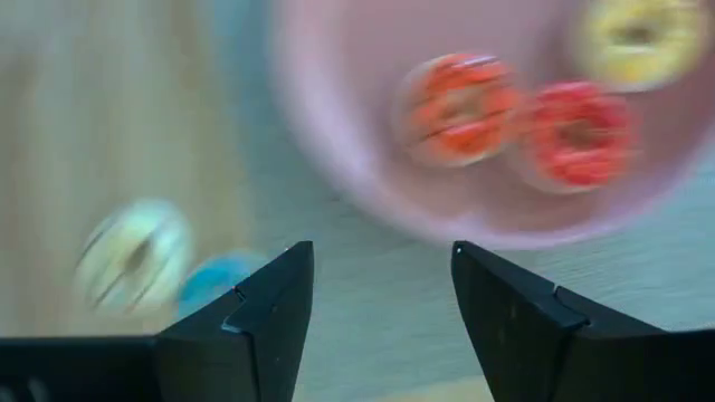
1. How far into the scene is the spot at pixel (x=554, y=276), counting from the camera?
The estimated depth of the spot at pixel (x=554, y=276) from the camera is 17 cm.
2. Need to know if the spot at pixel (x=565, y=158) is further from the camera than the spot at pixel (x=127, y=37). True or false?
false
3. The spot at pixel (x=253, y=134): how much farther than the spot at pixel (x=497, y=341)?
With the spot at pixel (x=497, y=341) set to zero depth, the spot at pixel (x=253, y=134) sits at 10 cm.
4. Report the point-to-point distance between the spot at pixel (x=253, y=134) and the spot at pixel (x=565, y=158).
The distance from the spot at pixel (x=253, y=134) to the spot at pixel (x=565, y=158) is 14 cm.
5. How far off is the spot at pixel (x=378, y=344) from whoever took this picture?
The distance from the camera to the spot at pixel (x=378, y=344) comes out to 17 cm.
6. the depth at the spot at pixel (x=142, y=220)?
From where the picture was taken, the spot at pixel (x=142, y=220) is about 17 cm away.
